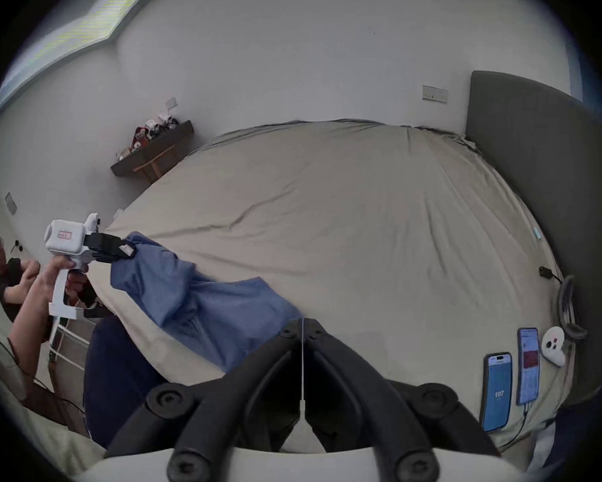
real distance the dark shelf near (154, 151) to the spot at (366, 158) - 158.0 cm.
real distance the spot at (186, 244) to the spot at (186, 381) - 36.9 cm.
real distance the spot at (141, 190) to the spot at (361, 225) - 255.3 cm.
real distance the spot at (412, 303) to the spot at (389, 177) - 43.3 cm.
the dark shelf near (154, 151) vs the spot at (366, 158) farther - The dark shelf near (154, 151).
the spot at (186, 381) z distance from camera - 24.5 cm.
